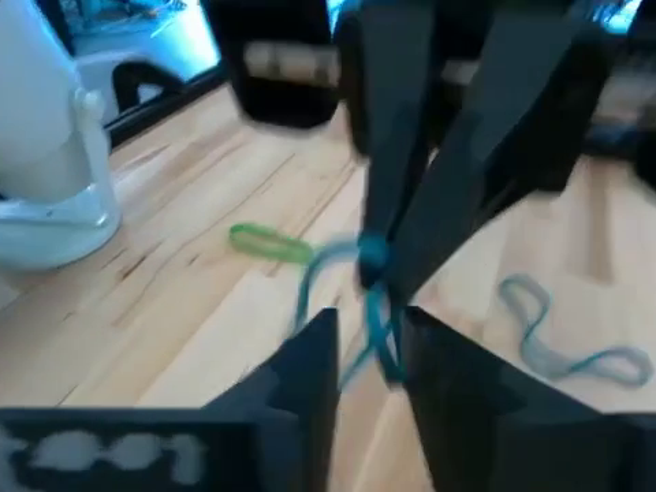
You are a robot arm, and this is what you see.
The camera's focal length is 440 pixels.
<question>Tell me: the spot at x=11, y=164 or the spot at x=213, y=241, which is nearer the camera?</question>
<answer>The spot at x=11, y=164.</answer>
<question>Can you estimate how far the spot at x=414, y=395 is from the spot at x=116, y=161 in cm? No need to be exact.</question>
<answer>About 44cm.</answer>
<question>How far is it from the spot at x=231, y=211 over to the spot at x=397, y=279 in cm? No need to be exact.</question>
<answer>About 32cm.</answer>
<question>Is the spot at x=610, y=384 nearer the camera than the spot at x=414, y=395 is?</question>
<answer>Nope.</answer>
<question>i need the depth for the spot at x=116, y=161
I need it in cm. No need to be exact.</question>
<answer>About 45cm.</answer>
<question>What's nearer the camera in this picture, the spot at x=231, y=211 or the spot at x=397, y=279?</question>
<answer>The spot at x=397, y=279.</answer>
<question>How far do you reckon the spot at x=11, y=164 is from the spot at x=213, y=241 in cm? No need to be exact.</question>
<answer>About 14cm.</answer>
